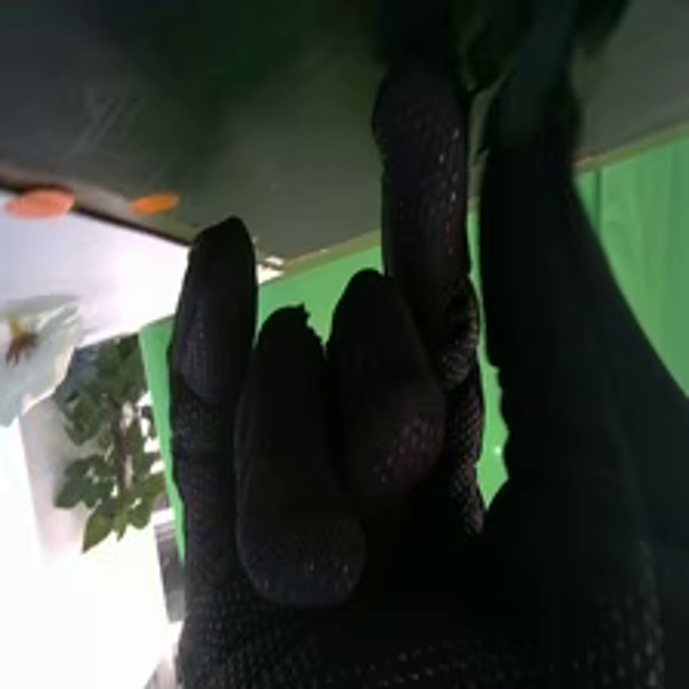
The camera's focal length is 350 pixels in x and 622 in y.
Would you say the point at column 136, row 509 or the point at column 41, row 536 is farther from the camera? The point at column 136, row 509.
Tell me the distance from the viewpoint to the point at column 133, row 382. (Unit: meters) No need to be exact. 2.7 meters.
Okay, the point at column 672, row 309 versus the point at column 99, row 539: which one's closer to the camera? The point at column 672, row 309.
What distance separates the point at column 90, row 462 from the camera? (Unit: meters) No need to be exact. 2.6 meters.
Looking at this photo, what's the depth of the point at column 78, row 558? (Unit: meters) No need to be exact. 2.6 meters.
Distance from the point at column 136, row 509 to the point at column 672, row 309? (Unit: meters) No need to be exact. 3.3 meters.
